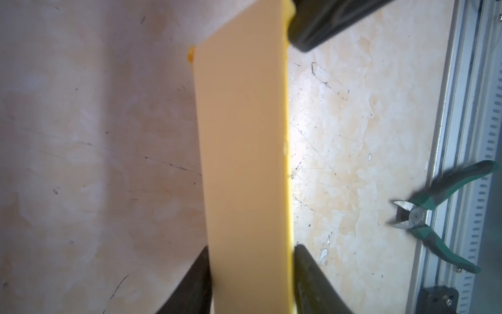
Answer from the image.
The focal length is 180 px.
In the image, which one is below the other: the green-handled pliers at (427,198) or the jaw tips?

The jaw tips.

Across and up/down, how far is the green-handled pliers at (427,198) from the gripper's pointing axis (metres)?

Right: 0.230 metres / down: 0.065 metres.

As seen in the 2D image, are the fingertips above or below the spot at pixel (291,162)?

Below.

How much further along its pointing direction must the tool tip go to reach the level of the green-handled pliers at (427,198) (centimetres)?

11.9 centimetres.

